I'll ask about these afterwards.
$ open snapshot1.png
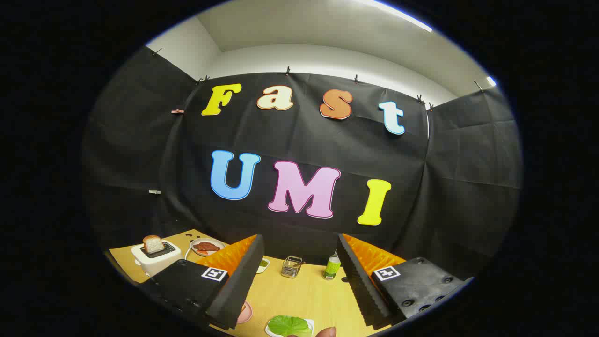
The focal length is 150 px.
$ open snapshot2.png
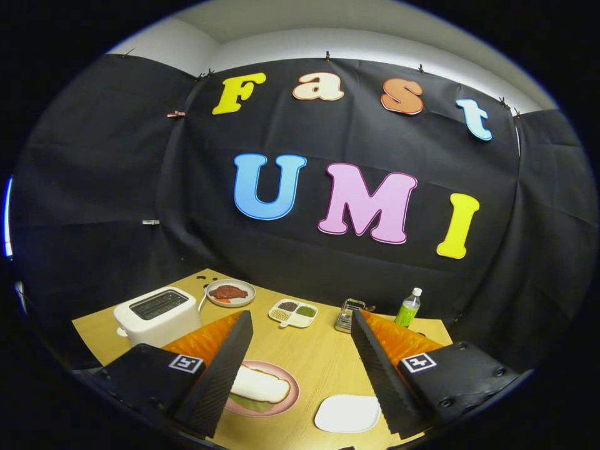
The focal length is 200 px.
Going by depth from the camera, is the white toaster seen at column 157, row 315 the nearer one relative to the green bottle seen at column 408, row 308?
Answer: yep
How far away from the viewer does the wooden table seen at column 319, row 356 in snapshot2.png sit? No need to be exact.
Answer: 45 cm
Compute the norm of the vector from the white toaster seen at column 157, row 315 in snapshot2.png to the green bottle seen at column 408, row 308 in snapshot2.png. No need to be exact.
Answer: 67 cm
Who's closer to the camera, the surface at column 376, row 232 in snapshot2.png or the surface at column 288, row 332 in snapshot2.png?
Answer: the surface at column 288, row 332 in snapshot2.png
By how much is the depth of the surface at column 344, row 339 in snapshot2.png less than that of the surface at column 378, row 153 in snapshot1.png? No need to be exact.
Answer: 24 cm
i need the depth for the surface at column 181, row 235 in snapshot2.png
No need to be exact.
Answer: 97 cm
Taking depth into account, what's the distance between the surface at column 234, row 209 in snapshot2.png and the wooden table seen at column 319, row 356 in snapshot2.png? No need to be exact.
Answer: 74 cm
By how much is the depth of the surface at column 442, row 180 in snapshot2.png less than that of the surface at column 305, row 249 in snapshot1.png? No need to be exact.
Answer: 12 cm
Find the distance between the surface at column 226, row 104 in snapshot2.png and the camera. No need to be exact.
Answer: 84 cm
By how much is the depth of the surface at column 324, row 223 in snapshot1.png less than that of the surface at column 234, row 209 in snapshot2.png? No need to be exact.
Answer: 12 cm
